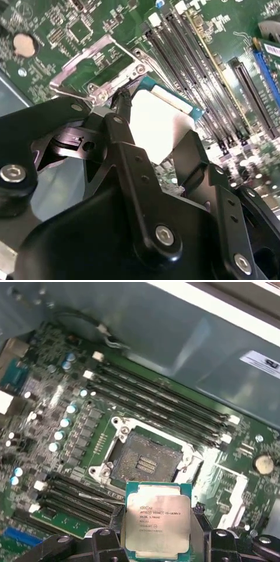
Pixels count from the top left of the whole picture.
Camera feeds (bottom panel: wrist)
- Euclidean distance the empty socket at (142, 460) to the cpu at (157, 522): 9.2 centimetres
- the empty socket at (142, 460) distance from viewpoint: 23.8 centimetres
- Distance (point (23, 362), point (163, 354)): 14.4 centimetres
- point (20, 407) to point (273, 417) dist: 24.8 centimetres
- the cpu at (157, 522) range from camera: 15.0 centimetres
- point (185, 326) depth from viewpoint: 13.5 centimetres
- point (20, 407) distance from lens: 23.1 centimetres
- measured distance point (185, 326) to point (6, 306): 11.9 centimetres
